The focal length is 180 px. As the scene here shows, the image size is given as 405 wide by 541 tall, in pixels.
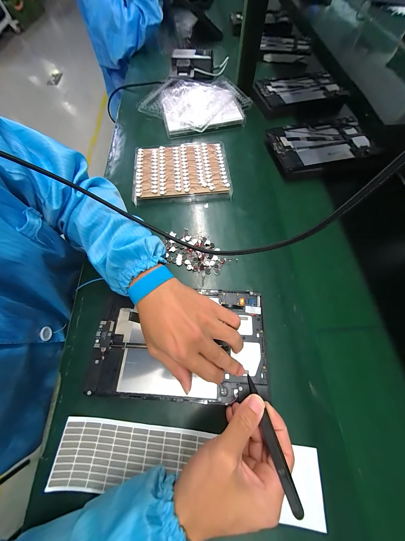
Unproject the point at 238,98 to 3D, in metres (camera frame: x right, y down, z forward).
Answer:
(0.099, -0.479, 0.507)

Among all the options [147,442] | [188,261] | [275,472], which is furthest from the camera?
[188,261]

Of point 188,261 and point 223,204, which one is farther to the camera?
point 223,204

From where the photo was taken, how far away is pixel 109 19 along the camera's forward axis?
0.644 metres

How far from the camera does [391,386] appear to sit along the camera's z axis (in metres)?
0.264

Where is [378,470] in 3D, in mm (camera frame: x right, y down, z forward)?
(218, 248, 225)

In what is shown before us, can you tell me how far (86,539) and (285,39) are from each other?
52.11 inches

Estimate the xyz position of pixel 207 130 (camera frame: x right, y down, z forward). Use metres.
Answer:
(0.015, -0.376, 0.488)

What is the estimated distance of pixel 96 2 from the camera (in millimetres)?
637

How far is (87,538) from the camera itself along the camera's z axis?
16.2cm

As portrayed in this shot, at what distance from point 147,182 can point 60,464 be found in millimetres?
463

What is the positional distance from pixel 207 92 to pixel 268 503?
786 mm

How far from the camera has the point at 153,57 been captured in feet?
2.367

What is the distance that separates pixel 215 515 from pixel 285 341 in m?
0.201

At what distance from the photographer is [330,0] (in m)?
1.032

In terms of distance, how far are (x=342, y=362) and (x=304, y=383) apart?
72 millimetres

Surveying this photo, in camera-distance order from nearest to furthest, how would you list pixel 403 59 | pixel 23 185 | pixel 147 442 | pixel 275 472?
pixel 275 472, pixel 23 185, pixel 147 442, pixel 403 59

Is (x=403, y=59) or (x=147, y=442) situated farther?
(x=403, y=59)

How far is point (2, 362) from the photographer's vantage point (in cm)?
18.7

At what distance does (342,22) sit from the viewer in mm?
1023

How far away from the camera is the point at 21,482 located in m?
0.767

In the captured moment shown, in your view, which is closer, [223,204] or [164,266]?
[164,266]

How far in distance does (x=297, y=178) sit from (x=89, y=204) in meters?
0.435
